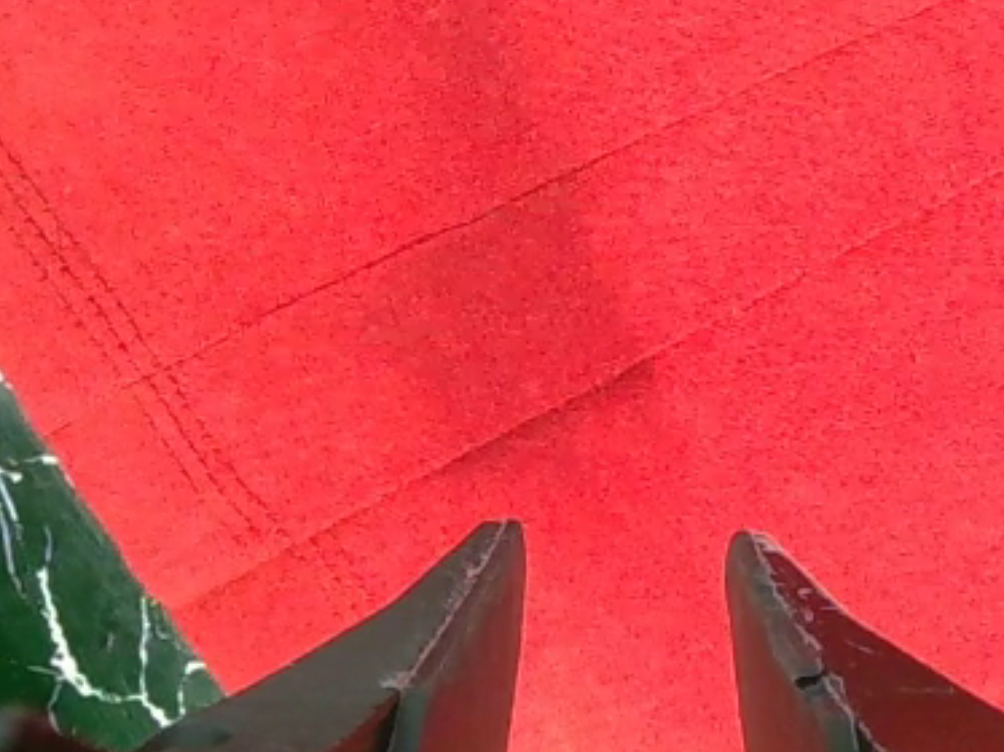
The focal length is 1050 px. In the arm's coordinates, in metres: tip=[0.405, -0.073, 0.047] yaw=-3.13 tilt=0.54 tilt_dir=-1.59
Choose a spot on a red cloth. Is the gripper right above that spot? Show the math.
Red cloth: pixel (946, 181)
Going straight down, the gripper lands at: (623, 474)
Offset right in the picture ~ 0.051 m
Offset up in the picture ~ 0.050 m
Picture right, in the arm's axes = (cos(yaw), sin(yaw)) = (cos(-3.13), sin(-3.13)) = (-1.000, -0.012)
Picture up, in the arm's axes = (-sin(yaw), cos(yaw)) = (0.012, -1.000)
Move = offset right * picture right + offset up * picture up = 0.051 * (-1.000, -0.012) + 0.050 * (0.012, -1.000) = (-0.050, -0.051) m
Goal = tip + move = (0.405, -0.073) + (-0.050, -0.051) = (0.355, -0.124) m
Length of the move = sqrt((-0.050)**2 + (-0.051)**2) = 0.071 m
Lined up (within 0.02 m)? 0.071 >= 0.02, so no
